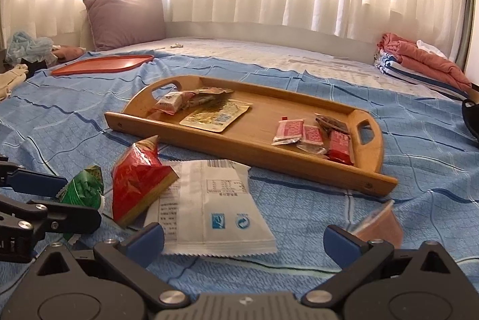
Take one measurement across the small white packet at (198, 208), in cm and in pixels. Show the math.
True size ≈ 7.8 cm
Endpoints: (149, 209), (257, 207)
Size in pixels = √((257 − 149)² + (209 − 207)²) = 108 px
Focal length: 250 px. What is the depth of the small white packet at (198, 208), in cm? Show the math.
Depth = focal length × true size / size in pixels = 250 × 7.8 / 108 = 18.1 cm
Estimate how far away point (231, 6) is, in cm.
146.2
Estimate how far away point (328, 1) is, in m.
1.277
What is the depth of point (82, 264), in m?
0.069
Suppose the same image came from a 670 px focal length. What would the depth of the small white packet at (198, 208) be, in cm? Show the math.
Depth = focal length × true size / size in pixels = 670 × 7.8 / 108 = 48.4 cm
